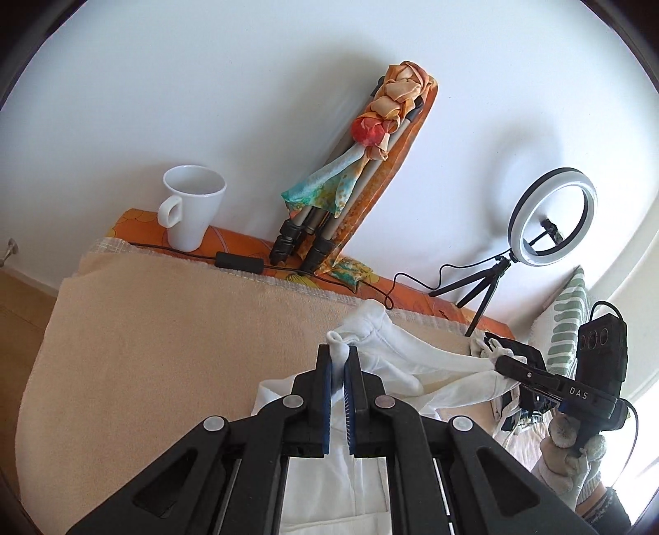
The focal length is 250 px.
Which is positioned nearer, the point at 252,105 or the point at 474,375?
the point at 474,375

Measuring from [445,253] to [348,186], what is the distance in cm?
30.4

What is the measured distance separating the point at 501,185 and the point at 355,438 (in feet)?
1.64

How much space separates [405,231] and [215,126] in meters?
0.35

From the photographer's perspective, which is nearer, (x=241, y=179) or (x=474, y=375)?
(x=474, y=375)

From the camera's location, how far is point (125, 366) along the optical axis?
163 millimetres

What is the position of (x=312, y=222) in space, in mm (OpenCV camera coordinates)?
(-27, -84, 335)

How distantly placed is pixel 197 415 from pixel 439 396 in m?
0.20

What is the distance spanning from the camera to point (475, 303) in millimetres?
655

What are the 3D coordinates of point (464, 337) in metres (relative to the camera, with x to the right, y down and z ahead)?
(0.300, 0.120, 0.507)

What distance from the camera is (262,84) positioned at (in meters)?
0.22

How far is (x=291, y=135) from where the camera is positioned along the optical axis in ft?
0.93

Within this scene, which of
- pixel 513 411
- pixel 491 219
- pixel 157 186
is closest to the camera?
pixel 157 186

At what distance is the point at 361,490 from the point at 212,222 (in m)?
0.41

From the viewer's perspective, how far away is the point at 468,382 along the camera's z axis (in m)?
0.18

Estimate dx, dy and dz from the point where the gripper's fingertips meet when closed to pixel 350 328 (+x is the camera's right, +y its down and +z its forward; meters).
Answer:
(0.011, -0.009, 0.016)

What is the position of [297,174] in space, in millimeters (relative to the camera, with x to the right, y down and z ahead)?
(-49, -153, 326)

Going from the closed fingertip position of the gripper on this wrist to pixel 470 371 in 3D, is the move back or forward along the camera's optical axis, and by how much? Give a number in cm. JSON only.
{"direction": "forward", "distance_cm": 6.0}

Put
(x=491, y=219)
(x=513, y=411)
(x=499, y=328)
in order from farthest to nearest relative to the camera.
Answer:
(x=499, y=328) > (x=491, y=219) > (x=513, y=411)

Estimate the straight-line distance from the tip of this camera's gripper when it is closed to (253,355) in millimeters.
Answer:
149

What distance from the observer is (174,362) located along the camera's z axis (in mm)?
196

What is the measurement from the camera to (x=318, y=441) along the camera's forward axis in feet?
0.20

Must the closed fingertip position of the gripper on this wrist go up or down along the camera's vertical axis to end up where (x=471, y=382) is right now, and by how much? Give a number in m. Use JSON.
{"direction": "down", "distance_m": 0.049}

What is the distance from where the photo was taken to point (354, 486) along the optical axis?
0.19m

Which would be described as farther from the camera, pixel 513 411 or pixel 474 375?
pixel 513 411

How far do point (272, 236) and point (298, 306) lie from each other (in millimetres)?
137

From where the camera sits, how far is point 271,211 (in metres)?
0.36
